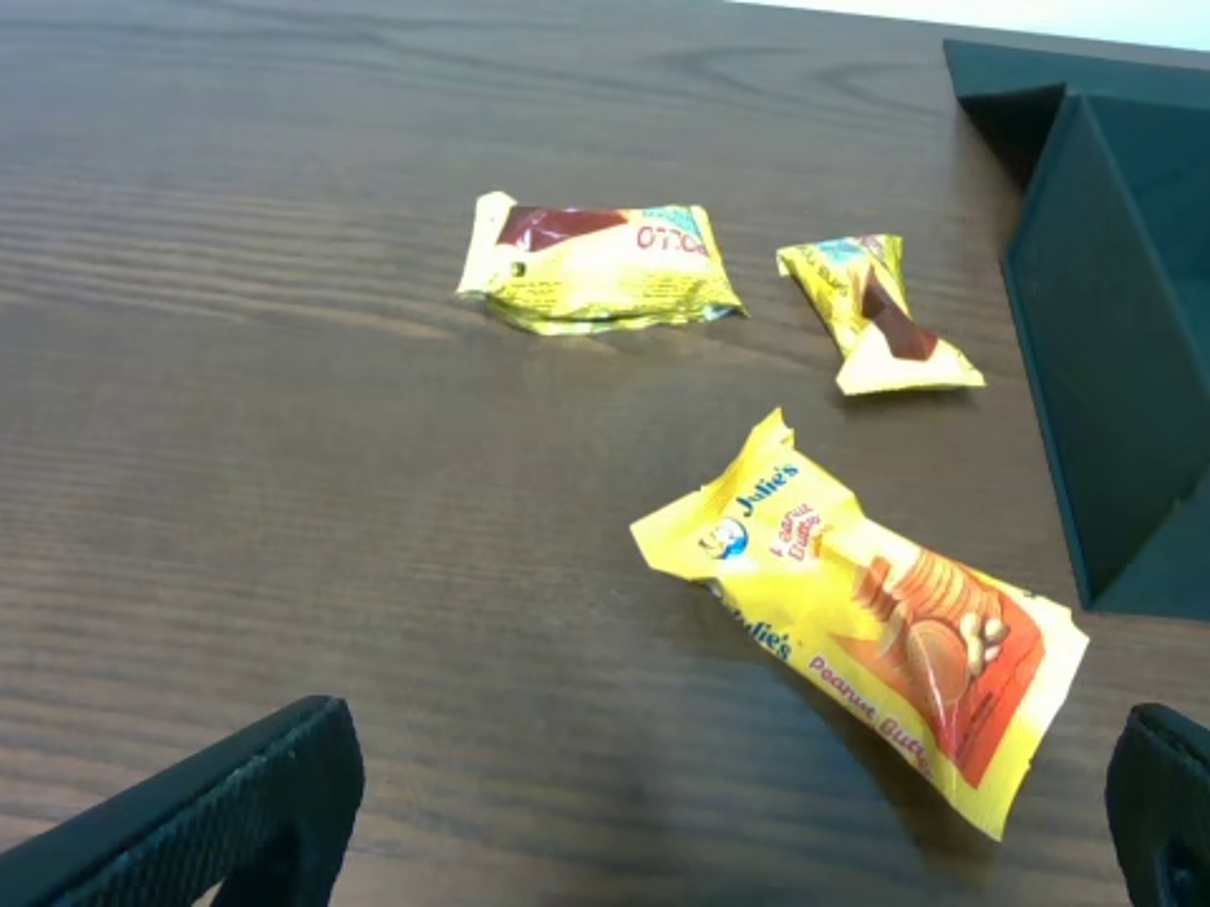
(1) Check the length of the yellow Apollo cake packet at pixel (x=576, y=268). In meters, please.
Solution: It comes to about 0.095 meters.
